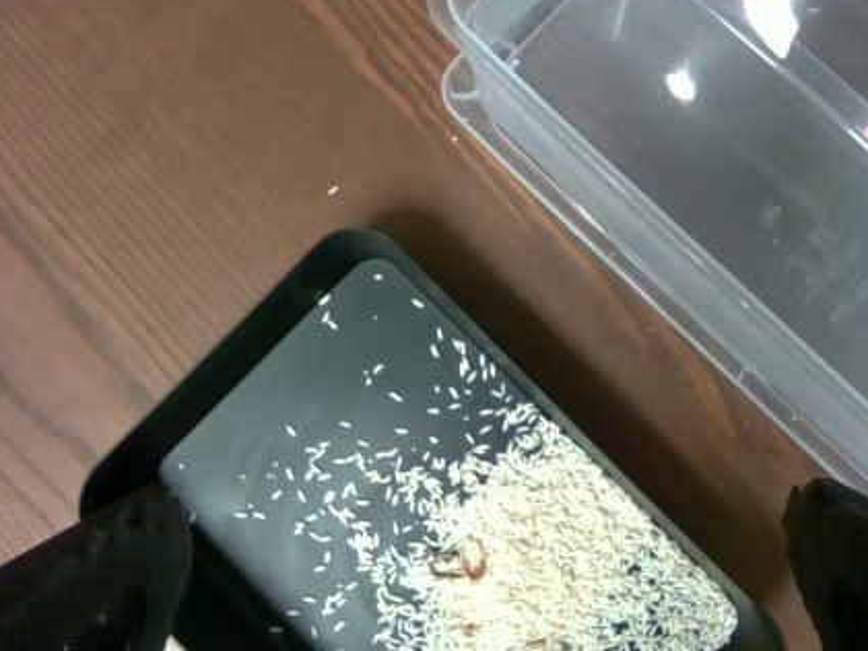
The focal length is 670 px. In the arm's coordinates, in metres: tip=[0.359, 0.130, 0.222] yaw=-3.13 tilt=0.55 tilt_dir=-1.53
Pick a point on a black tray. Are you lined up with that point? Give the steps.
Black tray: pixel (231, 617)
Going straight down, the gripper lands at: (485, 397)
Error right in the picture ≈ -0.119 m
Error up in the picture ≈ -0.105 m
Picture right, in the arm's axes = (cos(yaw), sin(yaw)) = (cos(-3.13), sin(-3.13)) = (-1.000, -0.012)
Picture up, in the arm's axes = (-sin(yaw), cos(yaw)) = (0.012, -1.000)
Move = error right × picture right + error up × picture up = -0.119 × (-1.000, -0.012) + (-0.105) × (0.012, -1.000) = (0.118, 0.106) m
Target = tip + move = (0.359, 0.130) + (0.118, 0.106) = (0.477, 0.236) m
Length of the move = √(0.118² + 0.106²) = 0.159 m
Lined up (within 0.02 m)? 0.159 ≥ 0.02, so no
